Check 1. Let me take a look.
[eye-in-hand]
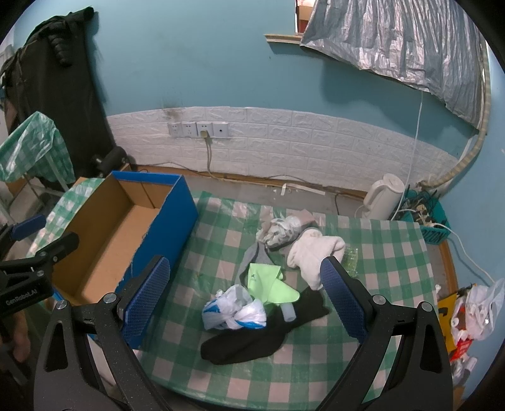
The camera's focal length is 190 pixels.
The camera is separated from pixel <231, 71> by 66 centimetres.
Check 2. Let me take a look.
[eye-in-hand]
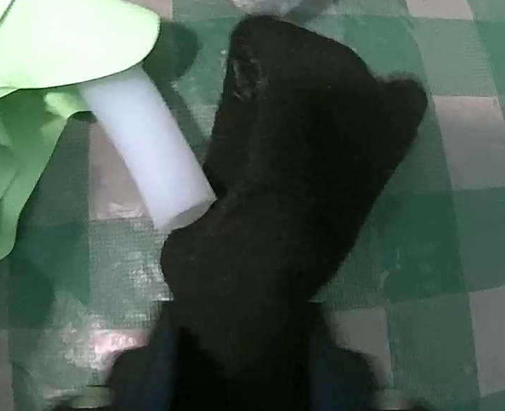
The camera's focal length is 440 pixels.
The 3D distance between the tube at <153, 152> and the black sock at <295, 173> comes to 4 centimetres.
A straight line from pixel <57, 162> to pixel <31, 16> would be 5 centimetres long.
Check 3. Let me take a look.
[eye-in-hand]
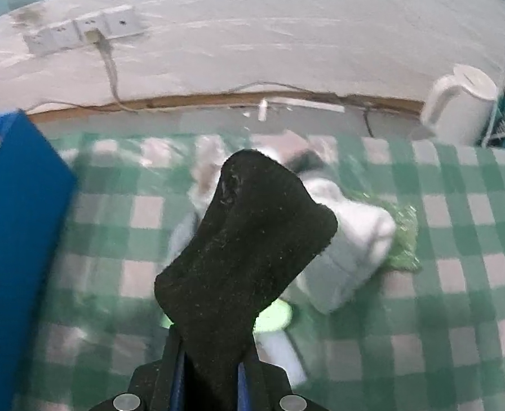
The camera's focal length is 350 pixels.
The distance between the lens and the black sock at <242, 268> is 11 centimetres.
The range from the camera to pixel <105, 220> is 32 centimetres.
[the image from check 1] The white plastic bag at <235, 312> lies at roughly 25 centimetres from the camera.
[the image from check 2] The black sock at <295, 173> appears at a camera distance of 11 centimetres.
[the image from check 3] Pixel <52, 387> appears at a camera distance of 23 centimetres.
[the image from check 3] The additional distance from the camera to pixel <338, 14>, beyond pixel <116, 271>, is 42 centimetres.
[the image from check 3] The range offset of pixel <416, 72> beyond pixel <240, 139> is 46 centimetres.
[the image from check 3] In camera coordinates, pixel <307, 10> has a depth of 72 centimetres.
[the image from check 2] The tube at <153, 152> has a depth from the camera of 12 centimetres.
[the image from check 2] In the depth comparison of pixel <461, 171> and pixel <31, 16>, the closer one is pixel <31, 16>.
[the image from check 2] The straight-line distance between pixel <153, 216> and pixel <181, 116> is 4 centimetres.
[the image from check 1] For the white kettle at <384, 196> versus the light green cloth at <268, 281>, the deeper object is the white kettle.
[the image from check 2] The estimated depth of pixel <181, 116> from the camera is 14 centimetres.
